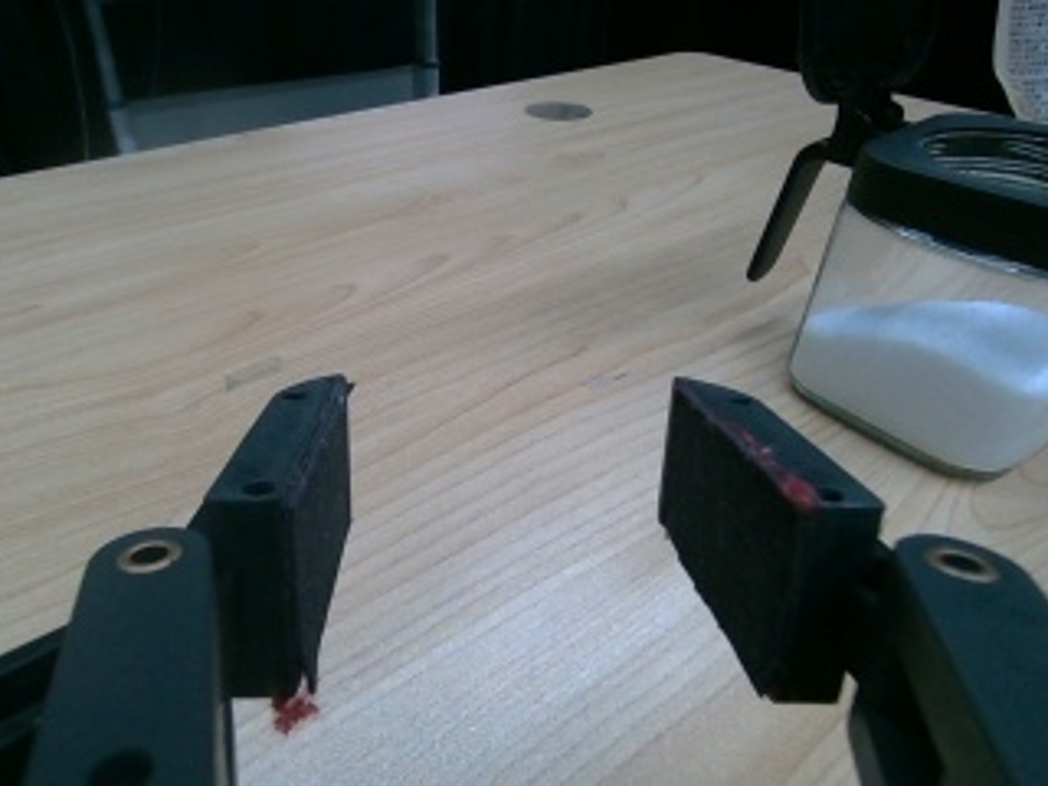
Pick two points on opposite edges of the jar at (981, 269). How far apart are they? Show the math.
True size ≈ 10.6 cm
Opposite edges: (918, 457), (1031, 125)
Size in pixels = √((1031 − 918)² + (457 − 125)²) = 351 px
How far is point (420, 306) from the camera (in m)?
0.294
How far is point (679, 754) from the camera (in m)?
0.146
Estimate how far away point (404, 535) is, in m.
0.194
